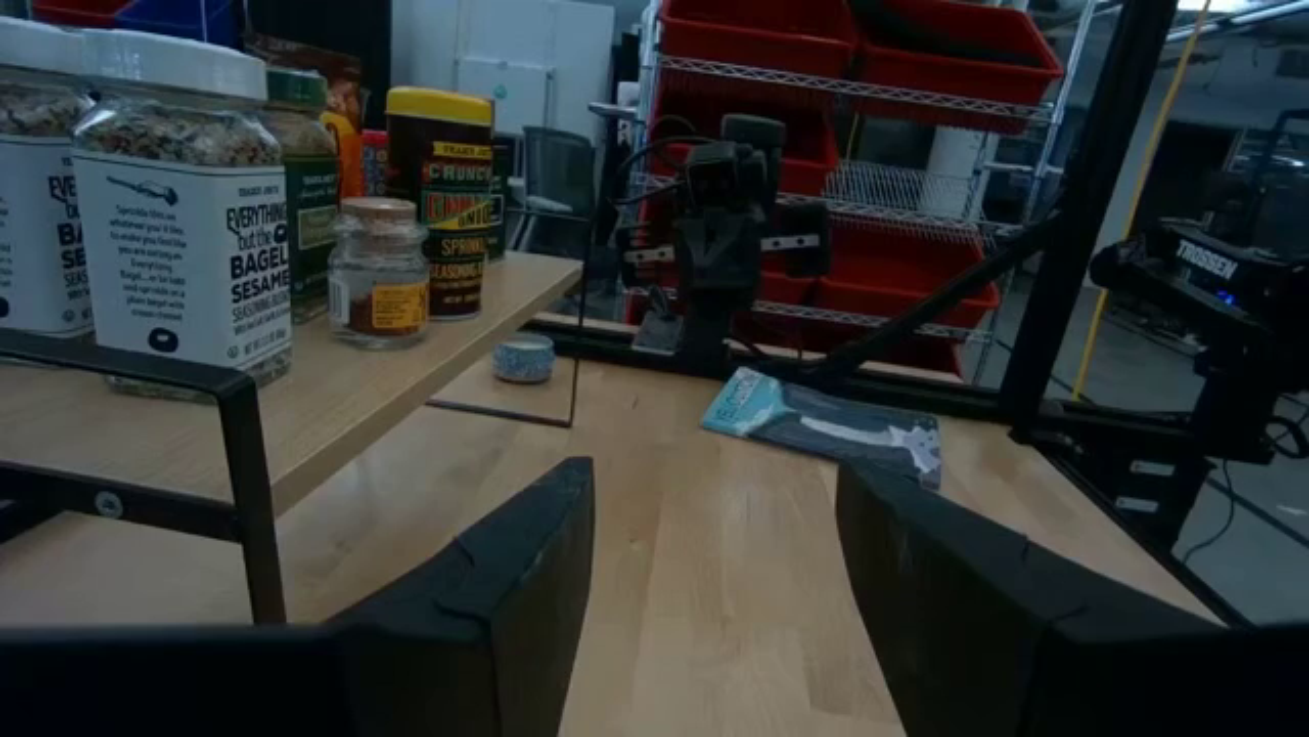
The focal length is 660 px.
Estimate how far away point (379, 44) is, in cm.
376.8
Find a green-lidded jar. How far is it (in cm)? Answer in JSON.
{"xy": [297, 89], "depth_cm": 27.8}
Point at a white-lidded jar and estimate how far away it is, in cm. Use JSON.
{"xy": [174, 146], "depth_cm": 18.6}
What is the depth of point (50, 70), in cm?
19.9
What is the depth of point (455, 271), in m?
0.325
